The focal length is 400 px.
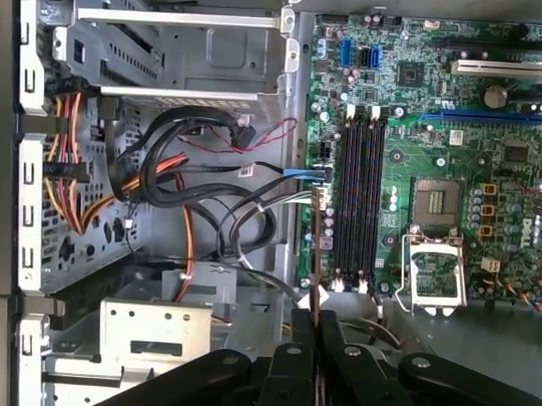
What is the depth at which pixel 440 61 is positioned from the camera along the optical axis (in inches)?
13.04

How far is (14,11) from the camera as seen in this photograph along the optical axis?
19.4 cm

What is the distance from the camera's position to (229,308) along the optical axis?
1.026 feet

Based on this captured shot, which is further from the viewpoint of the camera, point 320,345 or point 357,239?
point 357,239

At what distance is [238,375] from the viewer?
0.333ft

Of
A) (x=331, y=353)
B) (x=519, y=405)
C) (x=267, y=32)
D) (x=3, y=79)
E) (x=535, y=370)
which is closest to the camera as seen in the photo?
(x=519, y=405)

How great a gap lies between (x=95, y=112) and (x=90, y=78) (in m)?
0.034

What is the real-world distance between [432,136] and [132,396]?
0.320 meters

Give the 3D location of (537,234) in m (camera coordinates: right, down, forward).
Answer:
(0.237, 0.028, 0.343)

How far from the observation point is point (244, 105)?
0.250 metres

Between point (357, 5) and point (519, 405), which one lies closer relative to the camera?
point (519, 405)

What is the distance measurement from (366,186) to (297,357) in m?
0.251

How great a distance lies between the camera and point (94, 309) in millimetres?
253

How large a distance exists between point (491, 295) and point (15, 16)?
40.0 cm

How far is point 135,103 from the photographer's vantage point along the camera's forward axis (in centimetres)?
26.2

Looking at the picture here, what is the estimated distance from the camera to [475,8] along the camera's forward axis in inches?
12.12

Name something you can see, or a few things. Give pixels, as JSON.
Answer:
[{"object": "cables", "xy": [191, 169]}]

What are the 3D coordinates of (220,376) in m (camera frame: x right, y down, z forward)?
(-0.012, 0.043, 0.100)
